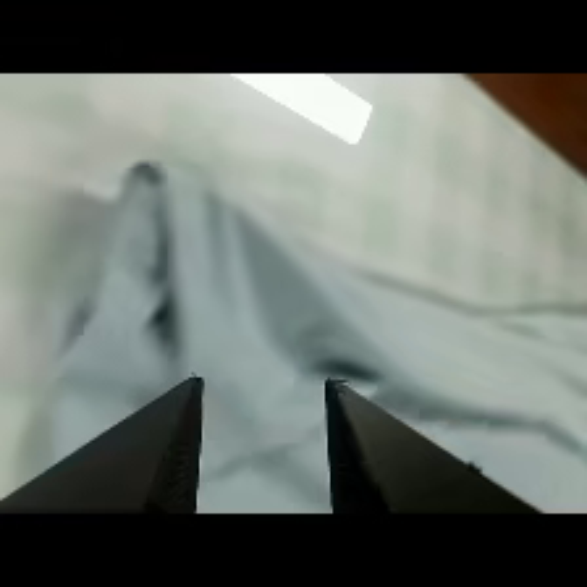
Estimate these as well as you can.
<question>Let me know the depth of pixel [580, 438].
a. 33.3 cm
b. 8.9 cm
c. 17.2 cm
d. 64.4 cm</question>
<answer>d. 64.4 cm</answer>
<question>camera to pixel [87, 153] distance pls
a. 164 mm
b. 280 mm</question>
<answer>b. 280 mm</answer>
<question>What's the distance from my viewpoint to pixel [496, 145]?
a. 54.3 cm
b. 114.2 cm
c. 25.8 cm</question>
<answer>a. 54.3 cm</answer>
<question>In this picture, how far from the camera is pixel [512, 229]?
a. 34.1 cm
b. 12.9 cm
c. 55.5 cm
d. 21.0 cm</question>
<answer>c. 55.5 cm</answer>
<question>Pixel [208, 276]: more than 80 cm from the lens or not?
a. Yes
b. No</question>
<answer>b. No</answer>
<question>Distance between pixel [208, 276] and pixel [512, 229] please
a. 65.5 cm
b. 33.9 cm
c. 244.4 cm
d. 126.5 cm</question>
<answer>b. 33.9 cm</answer>
